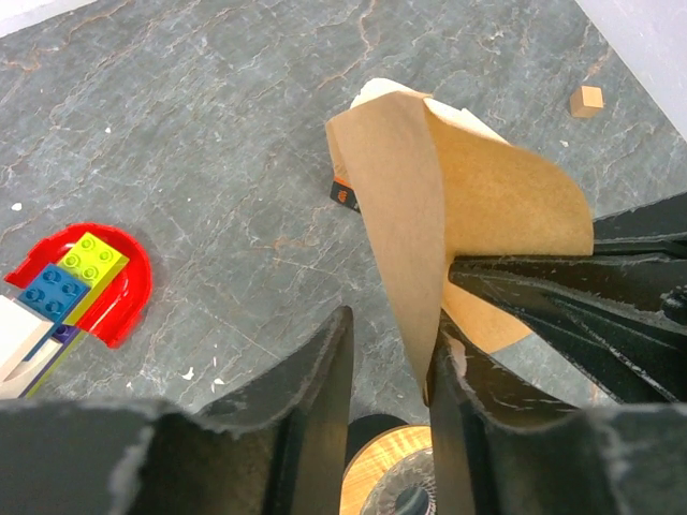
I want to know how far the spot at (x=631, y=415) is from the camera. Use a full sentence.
The spot at (x=631, y=415) is at a depth of 0.031 m.
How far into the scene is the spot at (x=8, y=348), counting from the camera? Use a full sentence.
The range from the camera to the spot at (x=8, y=348) is 0.325 m.
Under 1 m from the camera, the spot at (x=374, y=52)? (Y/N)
Y.
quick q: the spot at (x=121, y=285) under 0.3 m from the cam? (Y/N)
N.
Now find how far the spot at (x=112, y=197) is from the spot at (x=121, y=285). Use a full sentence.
From the spot at (x=121, y=285) to the spot at (x=112, y=197) it is 0.090 m.
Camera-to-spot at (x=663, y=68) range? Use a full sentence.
The camera sees the spot at (x=663, y=68) at a depth of 0.531 m.
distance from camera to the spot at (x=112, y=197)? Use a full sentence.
The camera sees the spot at (x=112, y=197) at a depth of 0.432 m.
